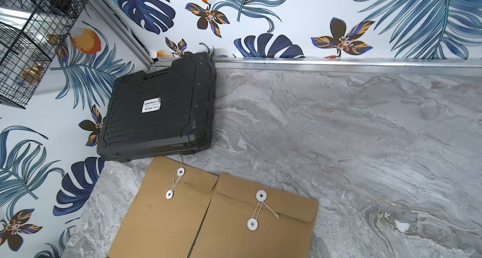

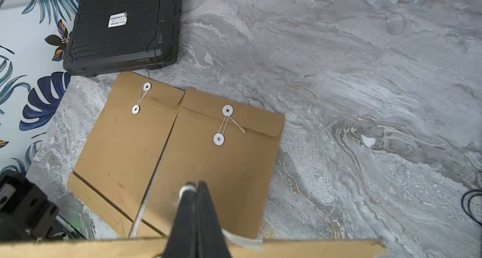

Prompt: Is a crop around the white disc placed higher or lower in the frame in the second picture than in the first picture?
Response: higher

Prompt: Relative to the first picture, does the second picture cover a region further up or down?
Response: down

